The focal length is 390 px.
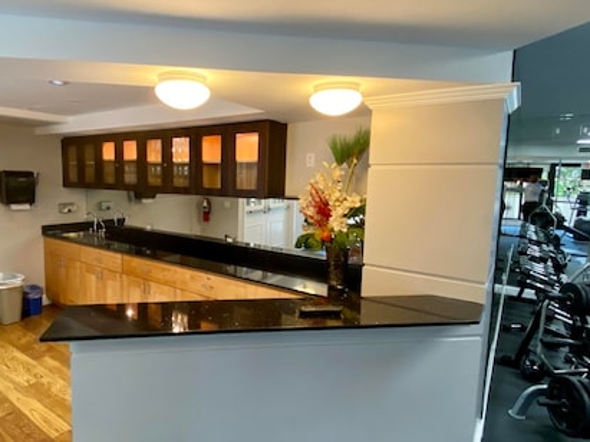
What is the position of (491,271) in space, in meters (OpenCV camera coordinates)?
(0.99, 0.26, 2.21)

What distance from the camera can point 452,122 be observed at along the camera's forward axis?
2.04m

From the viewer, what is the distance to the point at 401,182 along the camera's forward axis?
217 cm

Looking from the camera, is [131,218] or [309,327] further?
[131,218]

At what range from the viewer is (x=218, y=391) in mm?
1751

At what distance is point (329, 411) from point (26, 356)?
292cm

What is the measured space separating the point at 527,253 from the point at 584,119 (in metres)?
1.44

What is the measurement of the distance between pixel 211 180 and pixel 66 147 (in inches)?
91.1

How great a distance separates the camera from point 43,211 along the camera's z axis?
4420mm

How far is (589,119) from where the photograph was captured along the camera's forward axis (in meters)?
4.39

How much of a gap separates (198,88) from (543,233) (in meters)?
4.35

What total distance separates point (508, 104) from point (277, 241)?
7.42 feet

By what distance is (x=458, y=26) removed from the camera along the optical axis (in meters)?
1.60

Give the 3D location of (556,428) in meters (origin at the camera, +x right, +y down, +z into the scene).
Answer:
(1.60, 1.29, 2.75)

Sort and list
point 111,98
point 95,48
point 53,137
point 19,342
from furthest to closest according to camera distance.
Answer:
point 53,137 → point 19,342 → point 111,98 → point 95,48

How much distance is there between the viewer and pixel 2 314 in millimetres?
3839

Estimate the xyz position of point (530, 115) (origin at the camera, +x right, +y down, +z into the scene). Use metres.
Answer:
(2.26, -1.05, 4.21)

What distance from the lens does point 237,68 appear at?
159 cm

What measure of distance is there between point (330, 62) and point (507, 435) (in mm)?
2645

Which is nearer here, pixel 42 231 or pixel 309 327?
pixel 309 327

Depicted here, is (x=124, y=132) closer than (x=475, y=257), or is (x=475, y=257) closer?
(x=475, y=257)

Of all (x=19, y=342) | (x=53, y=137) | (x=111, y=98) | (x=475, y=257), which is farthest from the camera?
(x=53, y=137)

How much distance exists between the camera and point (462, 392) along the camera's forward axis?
2119mm
